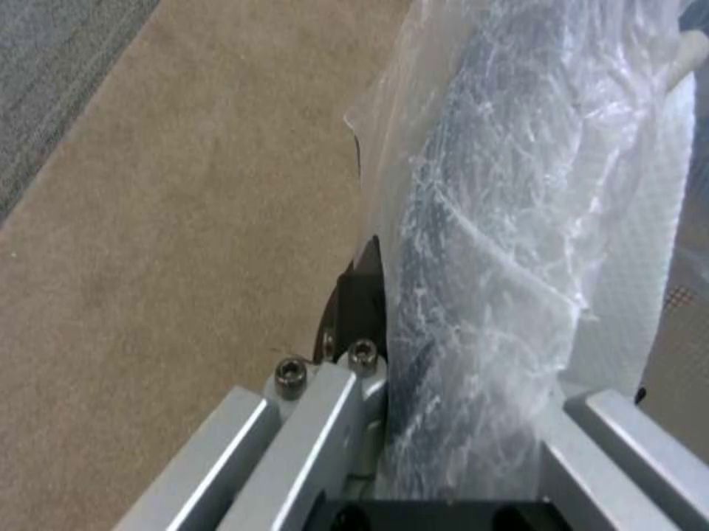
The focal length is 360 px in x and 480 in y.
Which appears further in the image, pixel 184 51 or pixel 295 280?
pixel 184 51

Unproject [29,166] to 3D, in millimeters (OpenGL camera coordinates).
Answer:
(-425, 101, -456)

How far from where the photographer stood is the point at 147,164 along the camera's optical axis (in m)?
0.483

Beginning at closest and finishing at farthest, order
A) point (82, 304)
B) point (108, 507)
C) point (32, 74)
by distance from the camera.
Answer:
point (108, 507), point (82, 304), point (32, 74)

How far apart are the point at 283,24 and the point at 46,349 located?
0.503 metres

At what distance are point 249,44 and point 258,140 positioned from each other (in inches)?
6.14

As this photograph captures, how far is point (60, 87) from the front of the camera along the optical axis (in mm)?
506

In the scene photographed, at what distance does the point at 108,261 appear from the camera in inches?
16.87

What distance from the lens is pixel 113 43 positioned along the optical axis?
55.0cm

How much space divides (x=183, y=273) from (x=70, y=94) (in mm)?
280

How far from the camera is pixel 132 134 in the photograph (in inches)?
19.47

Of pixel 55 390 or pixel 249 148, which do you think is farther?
pixel 249 148

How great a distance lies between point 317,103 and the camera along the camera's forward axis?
0.579 m

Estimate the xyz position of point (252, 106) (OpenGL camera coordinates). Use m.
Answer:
(-0.163, 0.189, -0.552)

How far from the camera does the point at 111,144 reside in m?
0.483

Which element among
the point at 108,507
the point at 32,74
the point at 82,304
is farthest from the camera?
the point at 32,74

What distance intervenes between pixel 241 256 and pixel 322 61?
0.310 meters

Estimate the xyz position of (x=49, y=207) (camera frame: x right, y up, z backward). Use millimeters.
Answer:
(-381, 58, -437)

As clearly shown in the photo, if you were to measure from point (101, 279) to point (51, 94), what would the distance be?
0.247 m

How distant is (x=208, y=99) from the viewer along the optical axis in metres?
0.540

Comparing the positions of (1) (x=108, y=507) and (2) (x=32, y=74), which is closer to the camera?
(1) (x=108, y=507)

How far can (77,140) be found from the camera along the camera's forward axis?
18.74 inches

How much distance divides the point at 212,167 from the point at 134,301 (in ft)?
0.557
